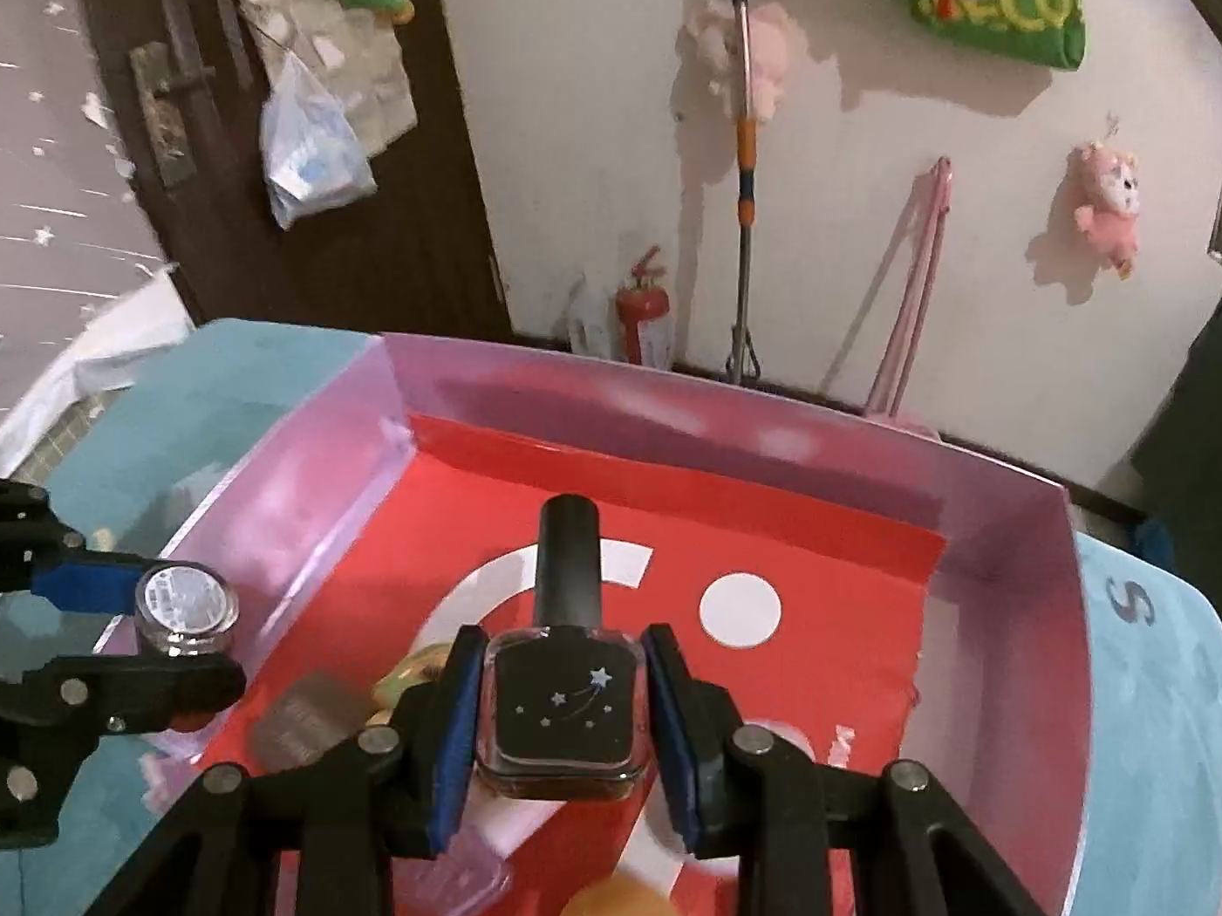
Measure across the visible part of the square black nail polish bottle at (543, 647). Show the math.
Real span ≈ 3.2 cm
Opposite edges: (489, 645), (641, 651)
Span in the image = √((641 - 489)² + (651 - 645)²) = 152 px
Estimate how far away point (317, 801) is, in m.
0.060
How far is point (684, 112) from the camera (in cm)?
84.7
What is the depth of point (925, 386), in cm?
102.4
